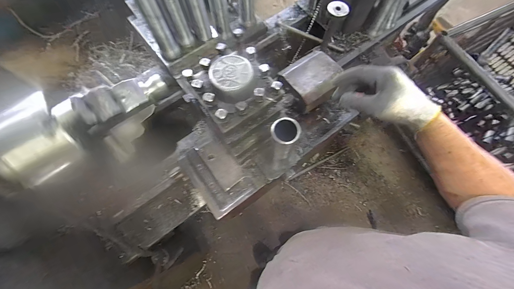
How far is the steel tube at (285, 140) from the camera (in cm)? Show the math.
Edge pixels: (283, 117), (286, 168)
True size ≈ 11.3 cm
Size in pixels = √((286 − 283)² + (168 − 117)²) = 51 px
Focal length ≈ 220 px
Distance from the camera = focal length × true size / size in pixels = 220 × 11.3 / 51 = 48.7 cm
